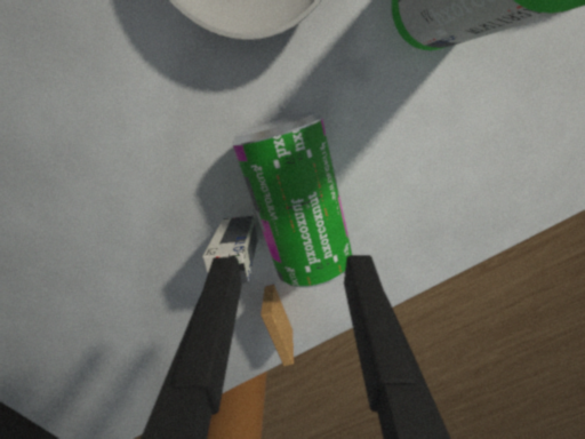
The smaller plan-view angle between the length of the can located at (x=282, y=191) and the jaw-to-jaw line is 75°.
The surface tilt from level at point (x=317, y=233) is 17°.
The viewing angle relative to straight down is 23°.
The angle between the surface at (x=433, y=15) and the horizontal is 90°.
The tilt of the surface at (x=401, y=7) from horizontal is 90°.
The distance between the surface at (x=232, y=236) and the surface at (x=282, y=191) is 7 cm.
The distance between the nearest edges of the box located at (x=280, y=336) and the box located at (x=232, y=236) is 5 cm.
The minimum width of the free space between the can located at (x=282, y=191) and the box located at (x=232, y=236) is 1 cm.
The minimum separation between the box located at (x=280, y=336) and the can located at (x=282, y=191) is 3 cm.
